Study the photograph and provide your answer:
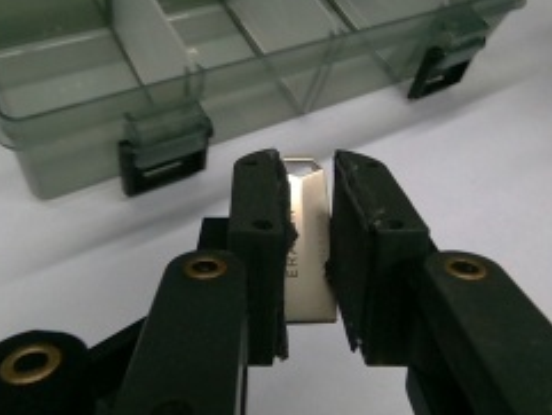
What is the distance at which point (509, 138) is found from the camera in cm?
20.7

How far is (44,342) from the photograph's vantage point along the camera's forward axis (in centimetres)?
6.3

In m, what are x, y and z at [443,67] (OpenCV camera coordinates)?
(0.063, -0.053, 0.186)

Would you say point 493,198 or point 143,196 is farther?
point 493,198

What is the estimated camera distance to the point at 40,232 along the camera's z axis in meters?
0.144

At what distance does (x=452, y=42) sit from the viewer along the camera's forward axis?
0.177 m

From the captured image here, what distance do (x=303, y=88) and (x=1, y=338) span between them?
0.116 metres

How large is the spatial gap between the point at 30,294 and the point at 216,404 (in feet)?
0.341

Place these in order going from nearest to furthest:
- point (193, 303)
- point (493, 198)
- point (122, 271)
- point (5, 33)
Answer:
point (193, 303), point (122, 271), point (5, 33), point (493, 198)

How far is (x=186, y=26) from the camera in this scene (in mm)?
195

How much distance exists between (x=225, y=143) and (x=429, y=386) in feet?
0.388

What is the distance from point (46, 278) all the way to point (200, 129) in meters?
0.060

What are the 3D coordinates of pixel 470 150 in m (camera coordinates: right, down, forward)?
(0.078, -0.023, 0.198)

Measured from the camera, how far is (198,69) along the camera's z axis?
13.1cm

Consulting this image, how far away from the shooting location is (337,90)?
0.184m

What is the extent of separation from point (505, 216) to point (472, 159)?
26 mm

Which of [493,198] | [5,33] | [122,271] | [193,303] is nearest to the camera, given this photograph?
[193,303]

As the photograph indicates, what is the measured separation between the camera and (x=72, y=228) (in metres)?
0.147

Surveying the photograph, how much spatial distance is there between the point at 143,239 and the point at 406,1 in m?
0.130

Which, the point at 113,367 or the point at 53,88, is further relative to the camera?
the point at 53,88

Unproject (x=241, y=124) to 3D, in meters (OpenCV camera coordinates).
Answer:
(-0.012, -0.028, 0.169)

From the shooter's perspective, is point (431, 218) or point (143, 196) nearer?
point (143, 196)

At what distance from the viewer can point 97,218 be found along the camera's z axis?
0.493ft
